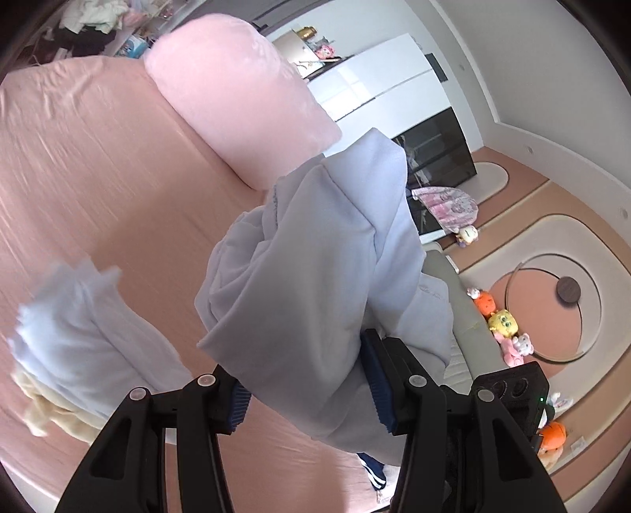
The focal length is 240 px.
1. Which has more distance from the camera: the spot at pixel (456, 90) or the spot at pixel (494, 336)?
spot at pixel (456, 90)
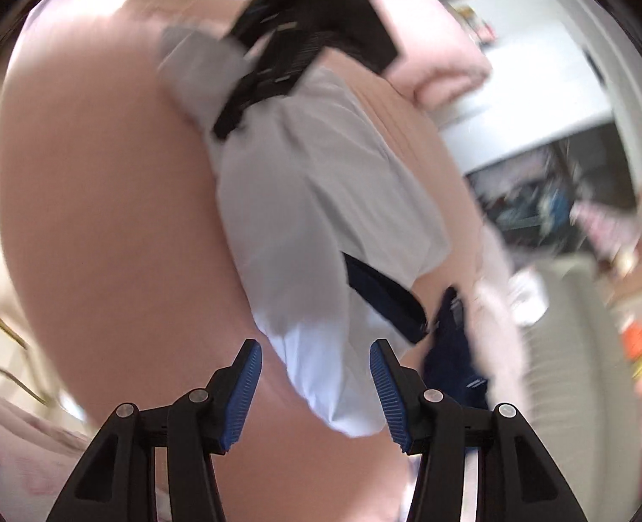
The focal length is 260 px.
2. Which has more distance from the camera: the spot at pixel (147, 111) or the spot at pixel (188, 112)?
spot at pixel (188, 112)
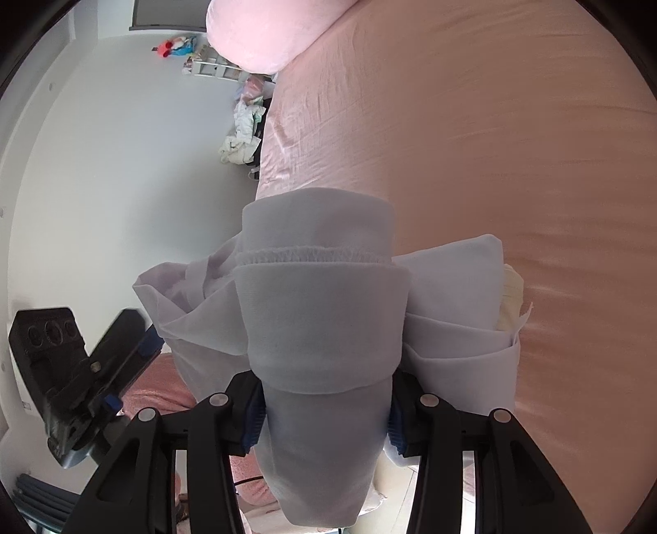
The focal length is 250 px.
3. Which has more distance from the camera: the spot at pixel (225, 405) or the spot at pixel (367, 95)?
spot at pixel (367, 95)
